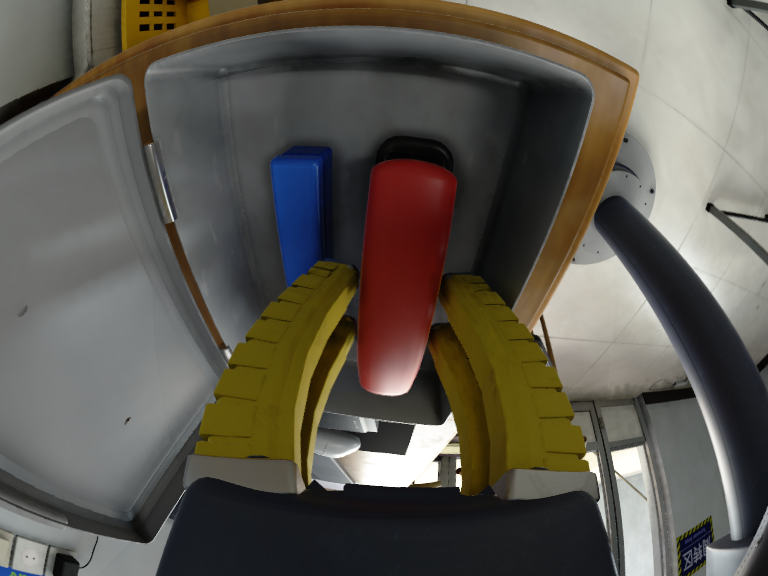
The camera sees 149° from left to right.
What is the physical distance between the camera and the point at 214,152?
12.8 cm

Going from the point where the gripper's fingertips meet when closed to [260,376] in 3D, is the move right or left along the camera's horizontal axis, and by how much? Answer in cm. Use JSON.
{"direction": "left", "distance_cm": 3.9}

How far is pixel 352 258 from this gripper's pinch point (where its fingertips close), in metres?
0.053

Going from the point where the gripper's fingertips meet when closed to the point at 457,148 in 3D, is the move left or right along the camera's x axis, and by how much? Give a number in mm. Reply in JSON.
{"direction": "right", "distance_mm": 30}

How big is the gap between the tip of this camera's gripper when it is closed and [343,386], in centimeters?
13.1

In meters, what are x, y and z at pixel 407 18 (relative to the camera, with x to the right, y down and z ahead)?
(0.010, -0.120, 0.092)

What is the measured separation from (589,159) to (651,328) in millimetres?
1839

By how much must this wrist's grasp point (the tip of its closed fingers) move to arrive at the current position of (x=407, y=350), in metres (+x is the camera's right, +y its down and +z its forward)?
(0.006, 0.020, -0.003)

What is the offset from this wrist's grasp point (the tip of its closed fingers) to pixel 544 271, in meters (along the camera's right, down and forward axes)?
(0.101, -0.022, 0.029)

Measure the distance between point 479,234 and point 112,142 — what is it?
7.88 inches

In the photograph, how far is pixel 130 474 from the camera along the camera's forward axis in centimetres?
12.5

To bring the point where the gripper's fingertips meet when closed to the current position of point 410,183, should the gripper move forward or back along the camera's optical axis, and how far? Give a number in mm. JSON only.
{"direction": "back", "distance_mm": 44}

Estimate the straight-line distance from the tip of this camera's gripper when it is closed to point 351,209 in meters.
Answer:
0.061

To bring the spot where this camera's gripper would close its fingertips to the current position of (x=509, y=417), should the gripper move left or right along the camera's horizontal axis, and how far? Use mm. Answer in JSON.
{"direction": "right", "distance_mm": 28}

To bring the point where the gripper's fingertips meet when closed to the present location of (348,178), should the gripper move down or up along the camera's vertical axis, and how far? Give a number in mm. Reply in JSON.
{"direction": "up", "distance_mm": 68}

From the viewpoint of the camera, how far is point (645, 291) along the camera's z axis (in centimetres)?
51.4

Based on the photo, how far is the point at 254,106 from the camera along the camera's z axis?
4.79 inches

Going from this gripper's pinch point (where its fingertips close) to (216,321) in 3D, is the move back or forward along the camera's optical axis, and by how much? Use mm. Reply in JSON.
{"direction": "forward", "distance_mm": 19}

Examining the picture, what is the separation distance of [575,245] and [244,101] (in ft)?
0.713

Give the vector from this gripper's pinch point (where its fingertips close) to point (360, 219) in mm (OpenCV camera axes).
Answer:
(-19, -50, 16)
